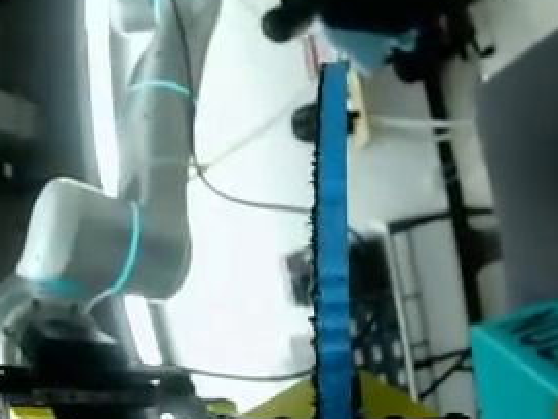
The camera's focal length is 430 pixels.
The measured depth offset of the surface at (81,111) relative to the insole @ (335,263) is 2.80 m.
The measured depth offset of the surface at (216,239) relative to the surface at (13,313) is 2.86 m.
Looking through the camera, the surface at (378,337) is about 2.66 m away.
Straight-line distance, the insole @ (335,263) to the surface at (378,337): 2.77 m.
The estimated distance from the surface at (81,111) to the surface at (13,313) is 2.98 m.
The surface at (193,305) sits 3.19 m from the camera.
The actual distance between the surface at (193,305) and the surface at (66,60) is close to 2.12 m.
